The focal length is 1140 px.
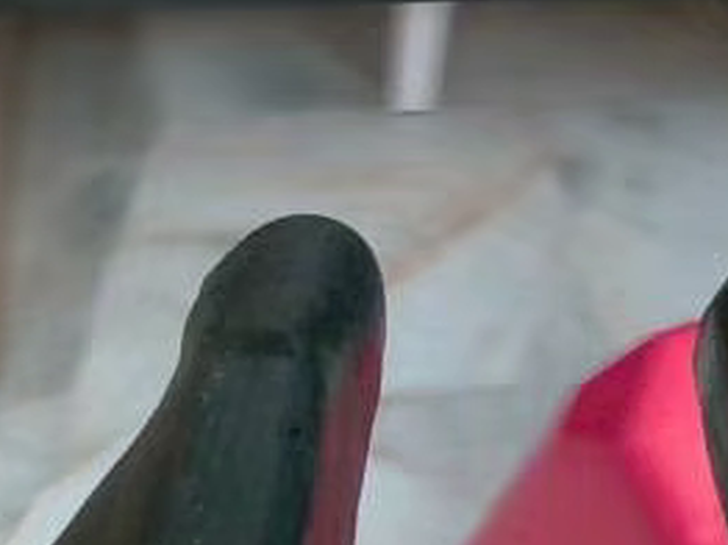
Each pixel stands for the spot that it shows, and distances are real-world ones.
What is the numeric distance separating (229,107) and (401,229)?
201 millimetres

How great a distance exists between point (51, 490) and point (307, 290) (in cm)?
76.8

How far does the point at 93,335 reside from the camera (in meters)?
0.882

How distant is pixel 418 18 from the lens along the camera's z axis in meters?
0.943

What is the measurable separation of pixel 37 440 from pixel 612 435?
0.555 metres

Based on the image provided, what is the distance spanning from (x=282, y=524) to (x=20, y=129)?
97.4 centimetres

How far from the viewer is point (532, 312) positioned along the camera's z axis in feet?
3.009

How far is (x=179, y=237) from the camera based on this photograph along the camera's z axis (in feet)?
3.073

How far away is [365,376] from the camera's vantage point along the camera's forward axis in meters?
0.097

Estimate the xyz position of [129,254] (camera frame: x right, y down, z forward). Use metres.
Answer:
(-0.186, -0.015, 0.925)

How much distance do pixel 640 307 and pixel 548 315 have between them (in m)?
0.080

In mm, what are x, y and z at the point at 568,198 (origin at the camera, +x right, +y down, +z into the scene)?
(184, -65, 992)

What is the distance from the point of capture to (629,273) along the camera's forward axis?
0.947 metres

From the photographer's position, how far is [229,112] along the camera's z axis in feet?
3.350

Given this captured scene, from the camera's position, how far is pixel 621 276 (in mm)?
944

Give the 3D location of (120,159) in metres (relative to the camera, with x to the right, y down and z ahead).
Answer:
(-0.205, -0.096, 0.981)

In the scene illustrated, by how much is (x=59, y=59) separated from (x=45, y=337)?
0.294m

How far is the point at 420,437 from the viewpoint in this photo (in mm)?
846
